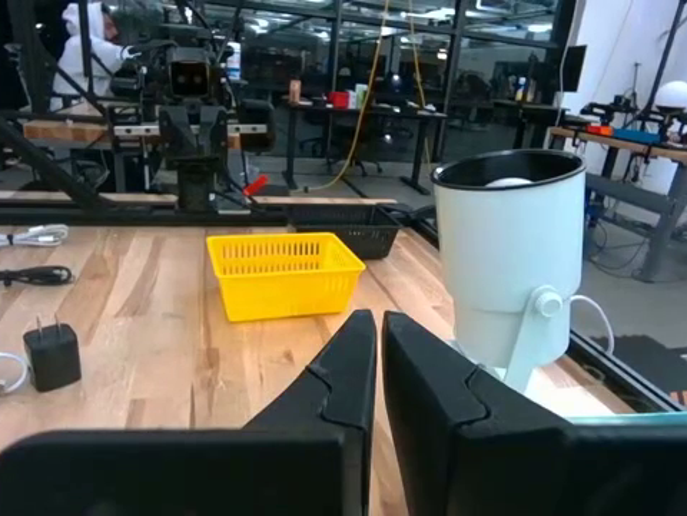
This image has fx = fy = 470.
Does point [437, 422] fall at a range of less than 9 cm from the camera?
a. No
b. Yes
b. Yes
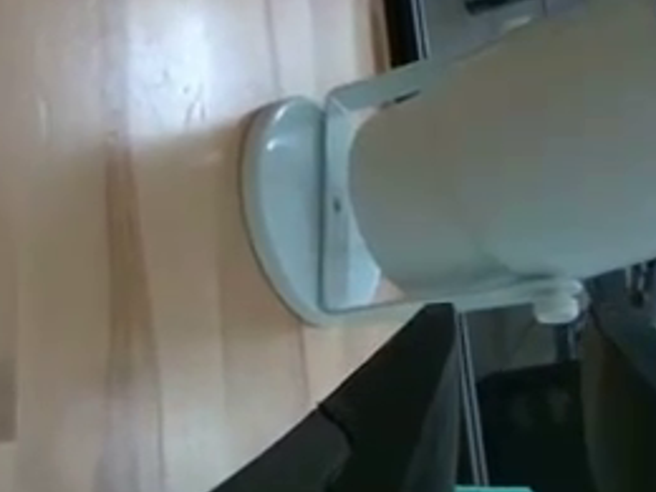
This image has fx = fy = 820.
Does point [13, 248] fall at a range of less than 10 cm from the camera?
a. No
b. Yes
a. No
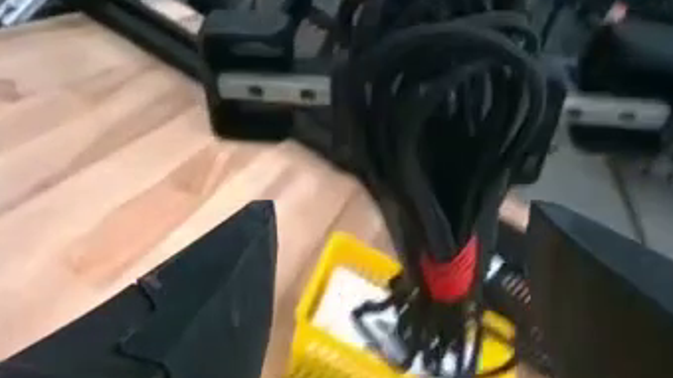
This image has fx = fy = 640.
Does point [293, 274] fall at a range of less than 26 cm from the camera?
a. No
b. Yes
a. No
